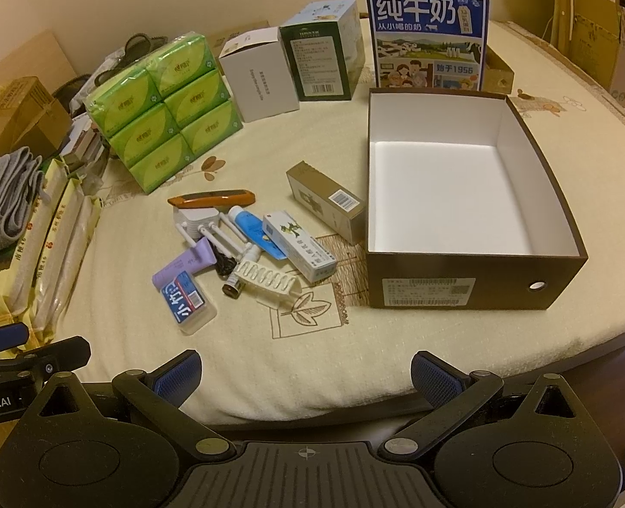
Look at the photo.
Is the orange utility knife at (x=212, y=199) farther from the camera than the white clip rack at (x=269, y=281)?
Yes.
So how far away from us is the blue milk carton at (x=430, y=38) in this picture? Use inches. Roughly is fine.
19
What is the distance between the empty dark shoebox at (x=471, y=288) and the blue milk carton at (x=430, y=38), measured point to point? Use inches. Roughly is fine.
19
